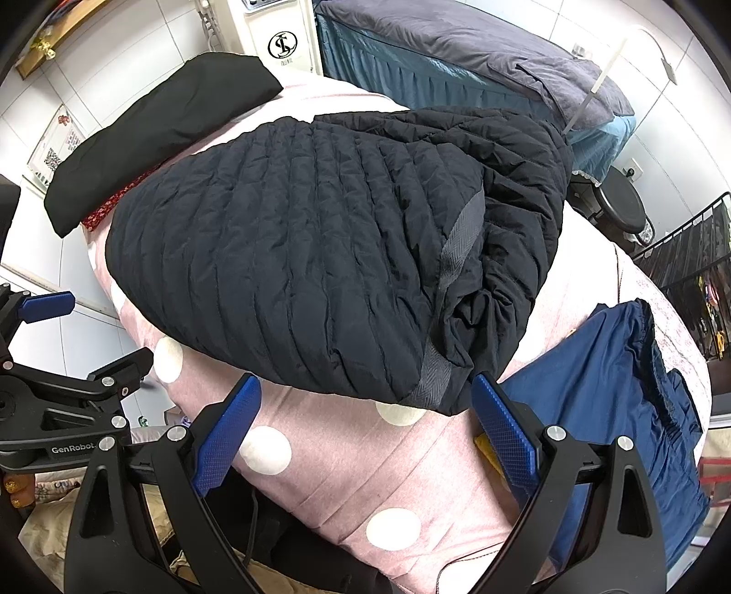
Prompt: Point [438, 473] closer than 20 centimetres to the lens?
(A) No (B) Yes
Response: (A) No

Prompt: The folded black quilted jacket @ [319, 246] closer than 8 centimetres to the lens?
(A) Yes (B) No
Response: (B) No

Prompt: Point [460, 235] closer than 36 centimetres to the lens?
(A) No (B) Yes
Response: (B) Yes

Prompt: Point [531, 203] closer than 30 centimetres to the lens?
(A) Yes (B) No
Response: (A) Yes

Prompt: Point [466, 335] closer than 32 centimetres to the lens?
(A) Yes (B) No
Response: (A) Yes

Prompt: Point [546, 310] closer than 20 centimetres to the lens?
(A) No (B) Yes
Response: (A) No

